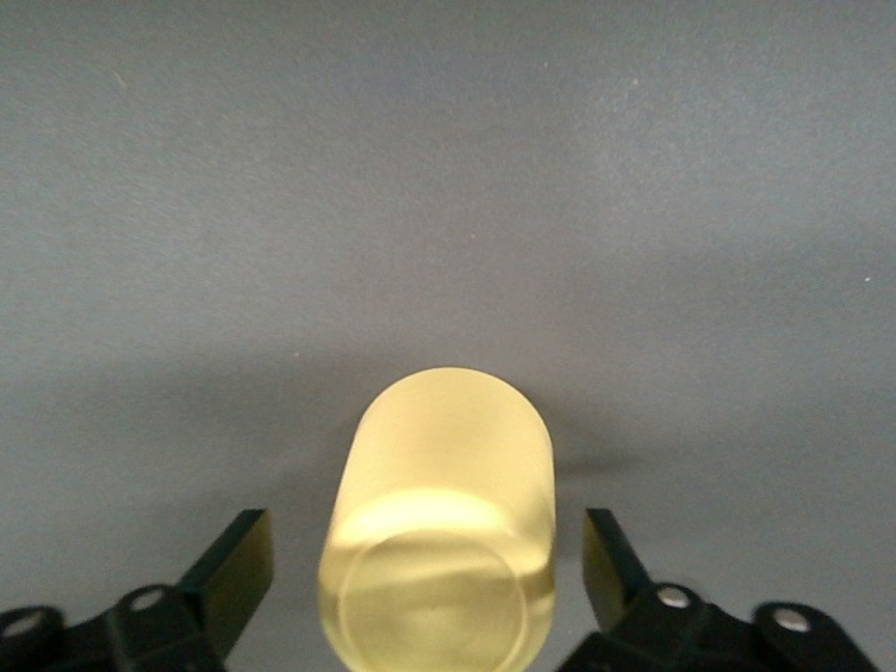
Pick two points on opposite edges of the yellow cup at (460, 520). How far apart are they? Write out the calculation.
Real size ≈ 5.6 cm
Endpoints: (332, 520), (555, 520)
Size in pixels = 555 - 332 = 223 px
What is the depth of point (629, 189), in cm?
18.9
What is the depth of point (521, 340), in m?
0.198
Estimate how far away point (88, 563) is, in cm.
21.3
